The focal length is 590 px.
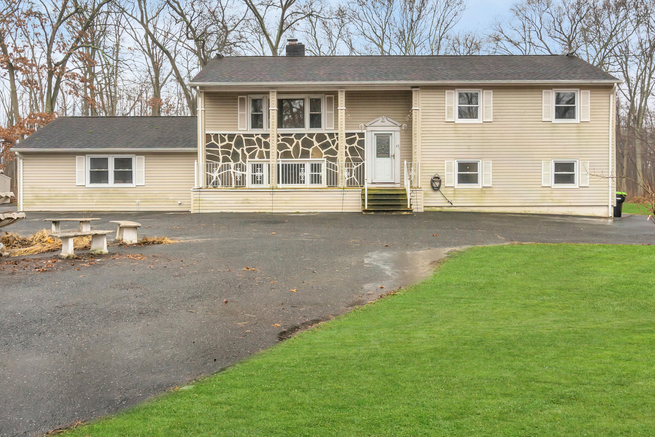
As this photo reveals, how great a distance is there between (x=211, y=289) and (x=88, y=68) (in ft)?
107

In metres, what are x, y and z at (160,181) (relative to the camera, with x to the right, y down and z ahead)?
(-7.11, -1.57, 24.84)

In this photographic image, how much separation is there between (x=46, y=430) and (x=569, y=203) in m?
22.3

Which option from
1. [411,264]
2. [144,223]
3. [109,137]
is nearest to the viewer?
[411,264]

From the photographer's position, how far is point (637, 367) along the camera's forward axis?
4.78m

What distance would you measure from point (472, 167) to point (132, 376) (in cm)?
1985

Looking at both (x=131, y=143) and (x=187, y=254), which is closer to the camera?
(x=187, y=254)

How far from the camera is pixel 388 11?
40229 mm

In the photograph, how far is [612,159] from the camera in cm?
2293

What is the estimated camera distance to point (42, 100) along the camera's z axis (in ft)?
127

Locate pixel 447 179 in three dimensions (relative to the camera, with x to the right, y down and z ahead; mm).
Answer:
(4706, -1530, 22921)

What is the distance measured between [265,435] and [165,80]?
127ft

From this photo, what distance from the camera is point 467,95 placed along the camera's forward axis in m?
23.1

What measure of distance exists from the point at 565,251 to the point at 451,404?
806cm

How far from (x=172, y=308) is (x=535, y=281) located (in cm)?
522

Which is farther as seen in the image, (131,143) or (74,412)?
(131,143)

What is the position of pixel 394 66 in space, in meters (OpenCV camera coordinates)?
(2.84, -6.47, 24.90)

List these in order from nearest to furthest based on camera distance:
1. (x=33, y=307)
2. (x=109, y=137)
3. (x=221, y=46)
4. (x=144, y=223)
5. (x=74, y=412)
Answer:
(x=74, y=412) < (x=33, y=307) < (x=144, y=223) < (x=109, y=137) < (x=221, y=46)

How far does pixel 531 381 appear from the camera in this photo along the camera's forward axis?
4499 millimetres

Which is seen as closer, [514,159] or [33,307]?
[33,307]

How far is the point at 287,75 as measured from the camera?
23720mm

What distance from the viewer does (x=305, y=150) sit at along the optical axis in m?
23.7

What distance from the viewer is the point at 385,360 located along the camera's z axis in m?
5.18
